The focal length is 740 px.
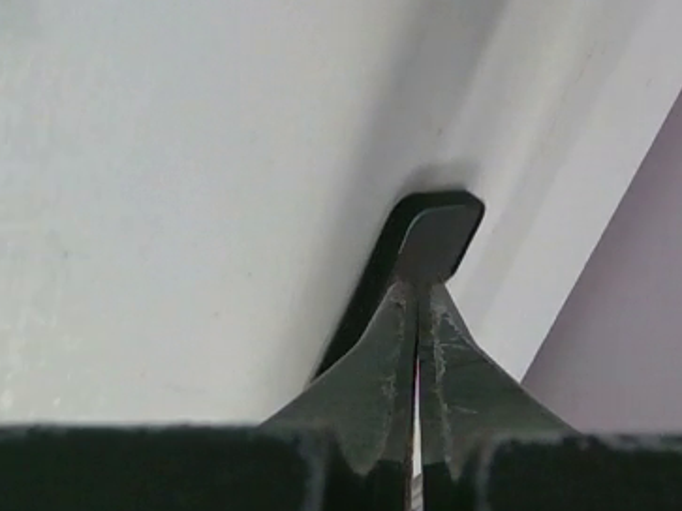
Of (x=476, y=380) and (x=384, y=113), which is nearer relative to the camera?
(x=476, y=380)

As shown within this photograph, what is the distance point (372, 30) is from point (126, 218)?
10.1 centimetres

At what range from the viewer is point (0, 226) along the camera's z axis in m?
0.189

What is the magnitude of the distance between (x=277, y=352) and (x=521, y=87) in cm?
17.4

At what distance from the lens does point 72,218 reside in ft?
0.667

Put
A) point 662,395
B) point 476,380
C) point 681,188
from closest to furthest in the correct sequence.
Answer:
point 476,380
point 681,188
point 662,395

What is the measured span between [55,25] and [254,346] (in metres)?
0.176

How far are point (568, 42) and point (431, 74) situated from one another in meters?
0.119

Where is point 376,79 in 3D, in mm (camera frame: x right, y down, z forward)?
(13, -64, 264)

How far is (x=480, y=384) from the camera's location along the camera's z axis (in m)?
0.091

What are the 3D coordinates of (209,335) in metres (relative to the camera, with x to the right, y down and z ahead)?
(-0.048, 0.029, 0.285)

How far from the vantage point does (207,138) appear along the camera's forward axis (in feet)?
0.726

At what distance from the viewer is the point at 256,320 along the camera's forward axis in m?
0.303

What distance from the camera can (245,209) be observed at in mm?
255

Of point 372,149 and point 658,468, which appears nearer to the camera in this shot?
point 658,468

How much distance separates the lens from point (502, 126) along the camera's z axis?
1.205ft

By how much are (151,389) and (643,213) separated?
1.776 feet

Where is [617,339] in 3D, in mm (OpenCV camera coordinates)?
(279, 85, 720)

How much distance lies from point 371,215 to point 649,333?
485 millimetres

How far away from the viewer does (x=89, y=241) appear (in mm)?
213

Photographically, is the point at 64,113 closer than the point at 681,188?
Yes

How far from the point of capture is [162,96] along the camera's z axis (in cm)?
20.0

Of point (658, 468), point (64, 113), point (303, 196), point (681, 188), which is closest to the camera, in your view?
point (658, 468)
